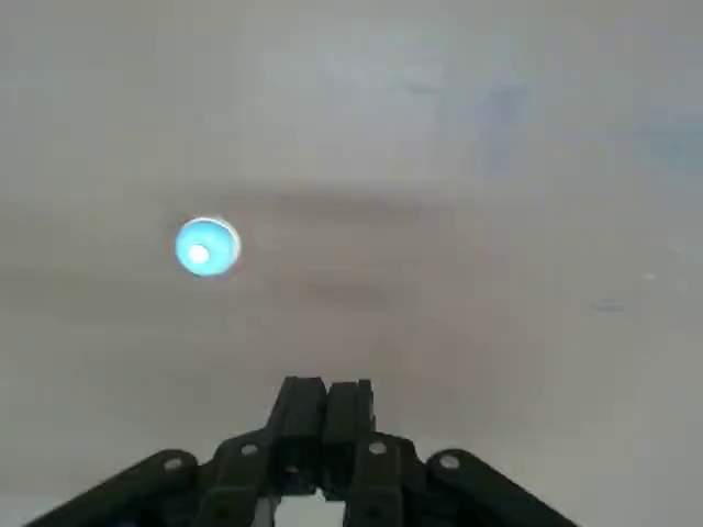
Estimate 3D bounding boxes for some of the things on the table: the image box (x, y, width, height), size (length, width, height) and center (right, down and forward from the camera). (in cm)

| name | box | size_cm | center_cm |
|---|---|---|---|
| blue round object | [175, 217, 66, 60] | [6.0, 5.8, 3.8] | [-14.9, -1.8, 44.7] |

